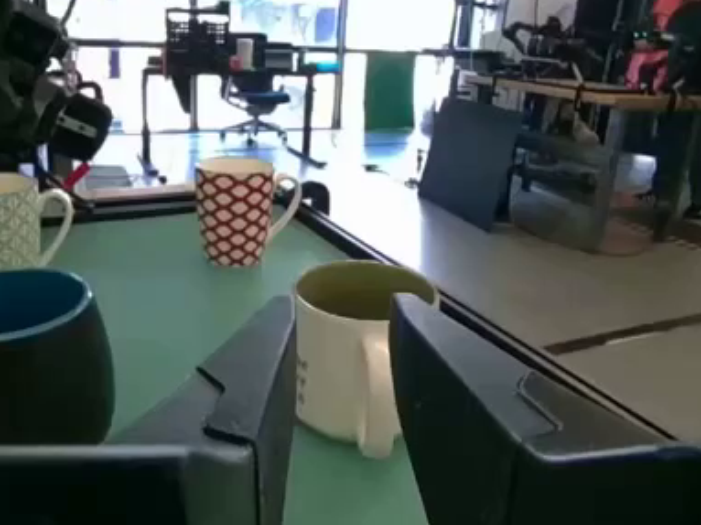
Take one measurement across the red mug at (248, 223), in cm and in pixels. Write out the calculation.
Physical size: about 11.4 cm
Endpoints: (248, 158), (248, 266)
Size in the image = 266 - 158 = 108 px
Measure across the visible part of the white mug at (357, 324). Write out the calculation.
Physical size: about 11.9 cm
Endpoints: (325, 432), (376, 263)
Size in the image = sqrt((376 - 325)^2 + (432 - 263)^2) = 177 px
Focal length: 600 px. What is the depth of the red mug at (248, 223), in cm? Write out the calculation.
Distance from the camera = focal length * physical size / size in the image = 600 * 11.4 / 108 = 63.3 cm
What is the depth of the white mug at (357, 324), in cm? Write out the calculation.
Distance from the camera = focal length * physical size / size in the image = 600 * 11.9 / 177 = 40.3 cm
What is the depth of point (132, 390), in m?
0.404
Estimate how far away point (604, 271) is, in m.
2.671
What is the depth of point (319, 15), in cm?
457.2
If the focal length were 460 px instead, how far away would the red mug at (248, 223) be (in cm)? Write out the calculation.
Distance from the camera = focal length * physical size / size in the image = 460 * 11.4 / 108 = 48.6 cm
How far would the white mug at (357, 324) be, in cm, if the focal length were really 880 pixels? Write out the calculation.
Distance from the camera = focal length * physical size / size in the image = 880 * 11.9 / 177 = 59.2 cm
